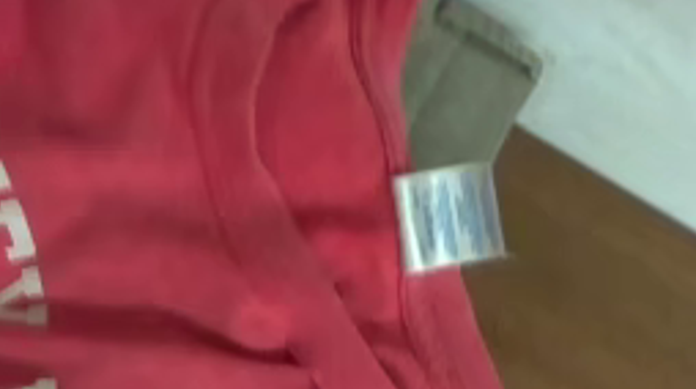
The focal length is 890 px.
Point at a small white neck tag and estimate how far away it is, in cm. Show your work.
Pixel: (450, 217)
Edge pixels: (438, 168), (456, 265)
Size in pixels = sqrt((456 - 438)^2 + (265 - 168)^2) = 99 px
Real size: about 3.4 cm
Distance = focal length * real size / size in pixels = 890 * 3.4 / 99 = 30.6 cm
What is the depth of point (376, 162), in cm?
30.6
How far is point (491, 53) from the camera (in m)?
0.37
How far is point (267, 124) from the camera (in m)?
0.29
